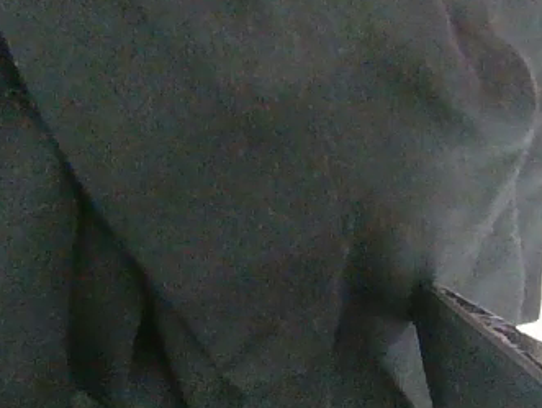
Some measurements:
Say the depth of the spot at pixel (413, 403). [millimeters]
134 mm
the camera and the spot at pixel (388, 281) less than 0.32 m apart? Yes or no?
Yes
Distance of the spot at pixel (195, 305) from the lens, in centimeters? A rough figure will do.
11 cm
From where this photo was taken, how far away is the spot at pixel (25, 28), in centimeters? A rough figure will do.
9 cm
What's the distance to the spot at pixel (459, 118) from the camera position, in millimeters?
125 mm
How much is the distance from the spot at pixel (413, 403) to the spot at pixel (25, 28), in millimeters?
103 mm
